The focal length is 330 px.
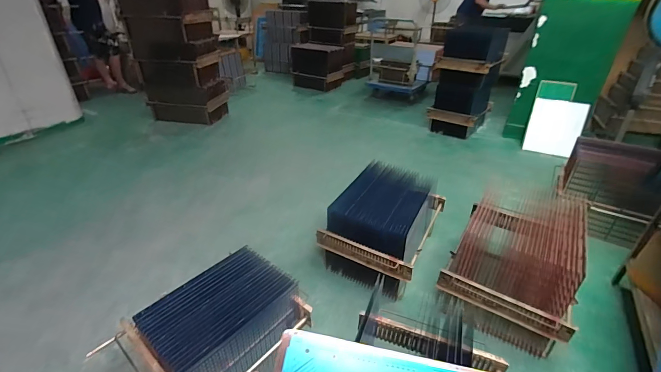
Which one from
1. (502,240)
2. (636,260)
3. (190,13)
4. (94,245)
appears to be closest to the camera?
(502,240)

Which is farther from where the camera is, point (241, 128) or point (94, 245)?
point (241, 128)

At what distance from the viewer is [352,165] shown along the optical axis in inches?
89.80

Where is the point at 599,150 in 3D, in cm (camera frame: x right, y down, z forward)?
(119.8, -15.7, 146.3)

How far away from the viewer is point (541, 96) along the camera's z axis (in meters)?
2.26

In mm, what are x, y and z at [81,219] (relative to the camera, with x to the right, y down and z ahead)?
(-1237, 164, 1627)

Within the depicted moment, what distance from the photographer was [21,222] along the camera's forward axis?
1594 mm

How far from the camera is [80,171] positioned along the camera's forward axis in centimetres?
189.7

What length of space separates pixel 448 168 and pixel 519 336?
125.1 cm

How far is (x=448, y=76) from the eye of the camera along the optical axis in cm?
239.6

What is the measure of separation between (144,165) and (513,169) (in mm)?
2334

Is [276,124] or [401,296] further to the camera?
[276,124]

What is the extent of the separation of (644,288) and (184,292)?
4.849 feet

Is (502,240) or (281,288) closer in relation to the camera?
(281,288)

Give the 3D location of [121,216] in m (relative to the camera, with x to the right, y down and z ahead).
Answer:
(-1.069, 0.156, 1.676)

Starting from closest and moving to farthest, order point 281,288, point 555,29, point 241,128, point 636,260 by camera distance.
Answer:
point 281,288
point 636,260
point 555,29
point 241,128

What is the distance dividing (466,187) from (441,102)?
0.80m

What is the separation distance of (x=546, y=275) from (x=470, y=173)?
1.26 meters

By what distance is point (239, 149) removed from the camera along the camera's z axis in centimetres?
252.1

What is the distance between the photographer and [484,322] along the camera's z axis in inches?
43.86

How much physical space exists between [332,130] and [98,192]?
1.63 metres

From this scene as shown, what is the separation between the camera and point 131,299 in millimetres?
1252

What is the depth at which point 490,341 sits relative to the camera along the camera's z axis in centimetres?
110.6
